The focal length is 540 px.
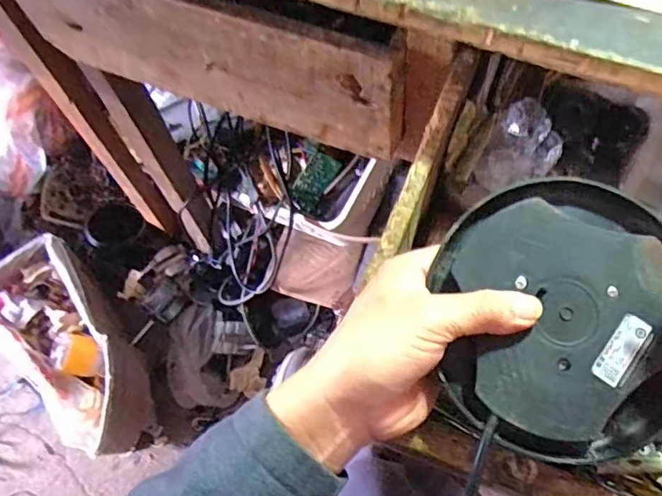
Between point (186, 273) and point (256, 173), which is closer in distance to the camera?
point (256, 173)

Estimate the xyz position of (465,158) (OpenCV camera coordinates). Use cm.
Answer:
(11.0, -7.3, 43.2)

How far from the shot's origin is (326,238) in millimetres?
895

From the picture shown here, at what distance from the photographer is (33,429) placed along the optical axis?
105.5cm

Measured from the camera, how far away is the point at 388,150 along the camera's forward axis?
0.506 meters

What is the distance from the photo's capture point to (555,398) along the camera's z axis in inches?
11.04

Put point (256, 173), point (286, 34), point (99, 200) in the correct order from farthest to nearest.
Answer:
point (99, 200) → point (256, 173) → point (286, 34)

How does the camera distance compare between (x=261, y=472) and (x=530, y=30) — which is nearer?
(x=261, y=472)

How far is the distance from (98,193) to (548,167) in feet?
3.300

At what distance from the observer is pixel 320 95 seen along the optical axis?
477 millimetres

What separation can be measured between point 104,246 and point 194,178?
34.3 centimetres

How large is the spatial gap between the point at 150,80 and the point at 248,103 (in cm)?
12.3

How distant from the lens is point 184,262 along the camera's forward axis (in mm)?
1094

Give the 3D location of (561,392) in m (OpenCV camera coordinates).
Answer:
(0.124, 0.078, 0.281)

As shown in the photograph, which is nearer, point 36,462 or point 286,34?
point 286,34

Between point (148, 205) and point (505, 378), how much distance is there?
0.952 m

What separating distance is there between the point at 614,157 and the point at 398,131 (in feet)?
0.652

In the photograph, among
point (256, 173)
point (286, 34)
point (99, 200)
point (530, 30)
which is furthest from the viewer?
point (99, 200)

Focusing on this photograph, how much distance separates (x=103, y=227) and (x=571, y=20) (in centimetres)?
108.0

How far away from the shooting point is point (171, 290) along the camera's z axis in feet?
3.469

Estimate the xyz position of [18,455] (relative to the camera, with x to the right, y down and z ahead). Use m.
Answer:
(-0.556, 0.372, 1.031)

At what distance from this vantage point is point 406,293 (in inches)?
11.25

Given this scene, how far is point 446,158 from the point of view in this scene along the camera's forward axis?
1.395ft
